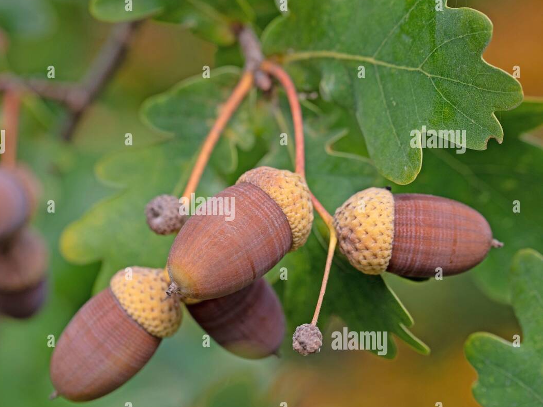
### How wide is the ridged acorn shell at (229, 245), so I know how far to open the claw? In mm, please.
16 millimetres

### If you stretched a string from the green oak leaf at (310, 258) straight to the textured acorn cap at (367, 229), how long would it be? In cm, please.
2.9 centimetres

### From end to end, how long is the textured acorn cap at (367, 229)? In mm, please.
16 millimetres

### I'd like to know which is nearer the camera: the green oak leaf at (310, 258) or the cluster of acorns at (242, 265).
the cluster of acorns

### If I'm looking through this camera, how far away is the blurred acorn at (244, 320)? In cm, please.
21.4 centimetres

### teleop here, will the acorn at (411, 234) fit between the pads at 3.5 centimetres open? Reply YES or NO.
YES

